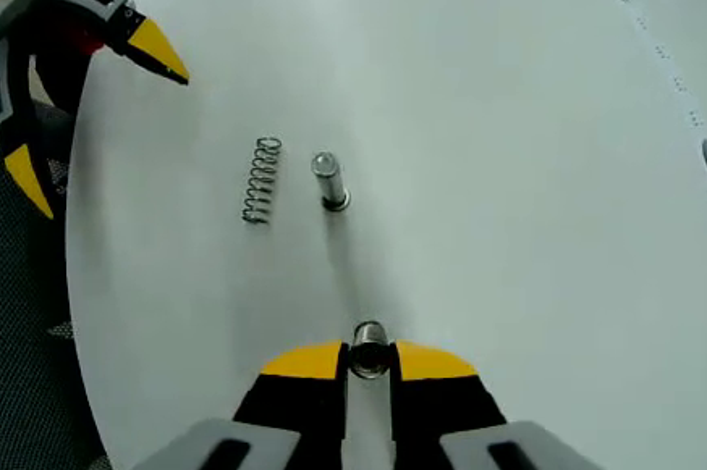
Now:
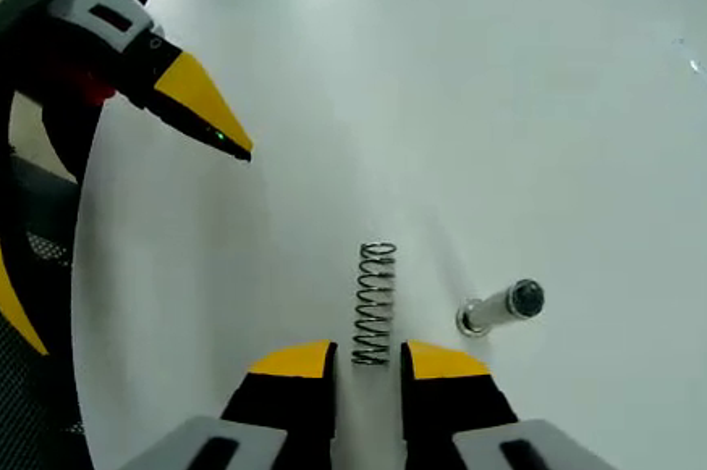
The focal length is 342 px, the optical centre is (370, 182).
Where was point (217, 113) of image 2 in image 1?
[169, 58]
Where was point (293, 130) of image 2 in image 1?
[234, 64]
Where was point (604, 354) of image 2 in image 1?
[461, 250]
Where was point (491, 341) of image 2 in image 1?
[357, 220]
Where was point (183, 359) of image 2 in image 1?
[148, 230]
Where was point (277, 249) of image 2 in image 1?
[215, 148]
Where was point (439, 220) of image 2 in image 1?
[328, 128]
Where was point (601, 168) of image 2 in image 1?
[483, 97]
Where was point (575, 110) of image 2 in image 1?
[470, 48]
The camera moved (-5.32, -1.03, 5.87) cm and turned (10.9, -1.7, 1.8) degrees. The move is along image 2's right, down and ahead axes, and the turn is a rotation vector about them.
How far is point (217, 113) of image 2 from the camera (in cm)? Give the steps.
In image 1: (169, 58)
Lens distortion: too large to triangulate
Depth by eye ≈ 11.6 cm
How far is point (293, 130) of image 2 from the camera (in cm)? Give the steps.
In image 1: (234, 64)
Lens distortion: too large to triangulate
Depth by eye ≈ 18.6 cm
